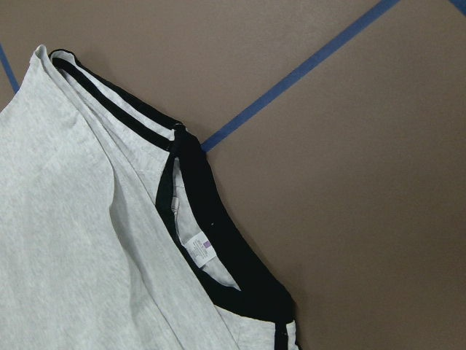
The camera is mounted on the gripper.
What's the distance to the small white label @ (199, 248) from the camera position? -> The camera is 30.2cm from the small white label @ (199, 248).
teleop here, will the small white label @ (199, 248) fit between the pads at 1cm open? Answer yes or no. -> no
